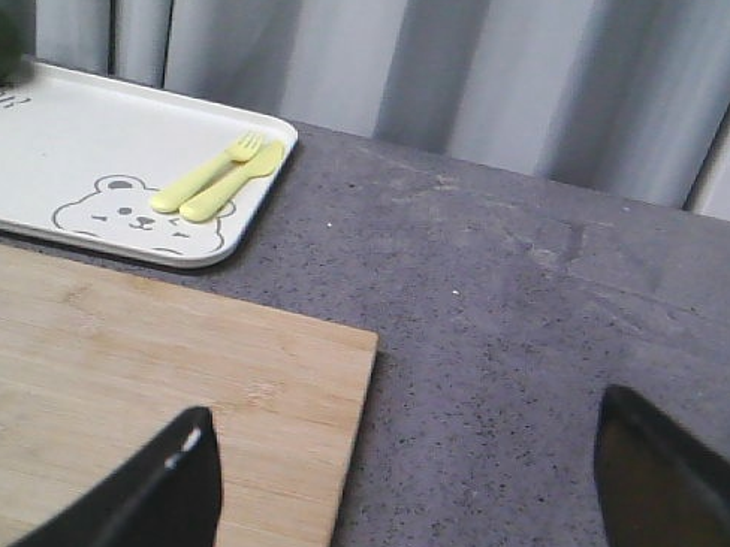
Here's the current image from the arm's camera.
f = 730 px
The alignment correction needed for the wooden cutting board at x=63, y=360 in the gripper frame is 17.4 centimeters to the left and 11.2 centimeters down.
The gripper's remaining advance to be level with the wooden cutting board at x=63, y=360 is 23.1 centimeters.
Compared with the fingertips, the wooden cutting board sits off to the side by 17.4 centimeters to the left.
